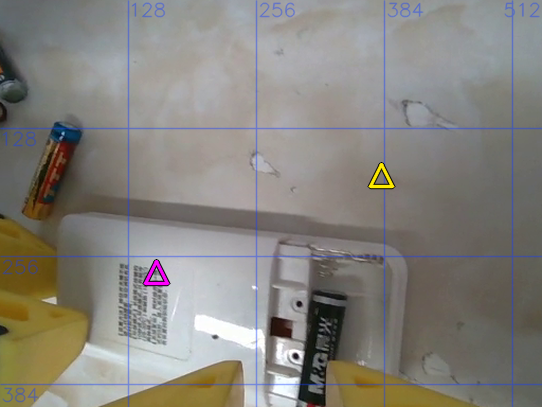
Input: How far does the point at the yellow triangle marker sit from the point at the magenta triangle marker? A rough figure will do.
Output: 8 cm
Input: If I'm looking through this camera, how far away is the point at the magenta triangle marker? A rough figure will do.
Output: 14 cm
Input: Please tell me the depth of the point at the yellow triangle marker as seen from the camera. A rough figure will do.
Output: 12 cm
